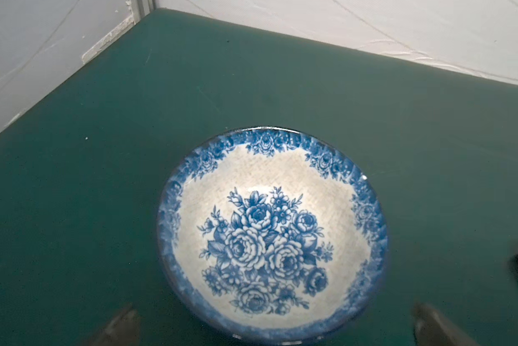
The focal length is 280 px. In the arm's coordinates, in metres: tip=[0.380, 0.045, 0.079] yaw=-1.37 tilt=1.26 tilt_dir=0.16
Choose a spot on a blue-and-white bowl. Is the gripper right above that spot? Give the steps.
Blue-and-white bowl: pixel (272, 236)
Where the gripper would land: (270, 336)
Gap right in the image ≈ 0.006 m
Gap up in the image ≈ 0.067 m
Image right, in the arm's axes = (cos(yaw), sin(yaw)) = (cos(-1.37), sin(-1.37)) = (0.199, -0.980)
Image up, in the arm's axes = (-sin(yaw), cos(yaw)) = (0.980, 0.199)
Move = gap right × image right + gap up × image up = 0.006 × (0.199, -0.980) + 0.067 × (0.980, 0.199) = (0.067, 0.007) m
Target = tip + move = (0.380, 0.045) + (0.067, 0.007) = (0.447, 0.052) m
Length of the move = √(0.067² + 0.007²) = 0.067 m
Lined up (within 0.02 m)? 0.067 ≥ 0.02, so no
